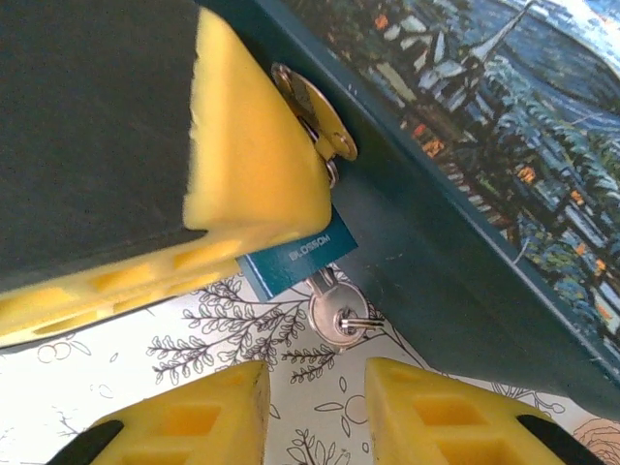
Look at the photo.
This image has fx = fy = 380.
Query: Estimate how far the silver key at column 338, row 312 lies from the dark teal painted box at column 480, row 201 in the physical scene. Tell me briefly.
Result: Around 7.9 cm, point to point.
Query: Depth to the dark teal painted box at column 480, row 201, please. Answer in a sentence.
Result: I'd say 6.0 cm.
